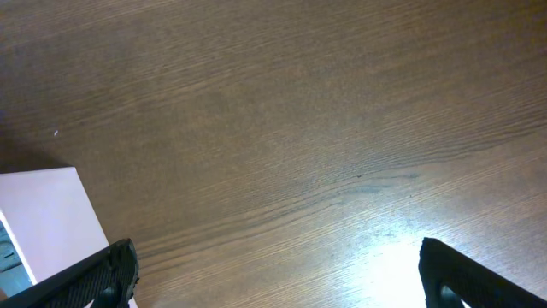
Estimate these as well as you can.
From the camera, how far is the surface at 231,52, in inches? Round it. around 12in
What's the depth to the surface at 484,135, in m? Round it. around 0.34m
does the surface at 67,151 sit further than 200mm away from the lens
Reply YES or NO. YES
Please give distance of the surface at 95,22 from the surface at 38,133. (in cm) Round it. around 13cm
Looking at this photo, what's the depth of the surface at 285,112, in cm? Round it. around 31cm
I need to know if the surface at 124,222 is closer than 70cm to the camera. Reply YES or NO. YES
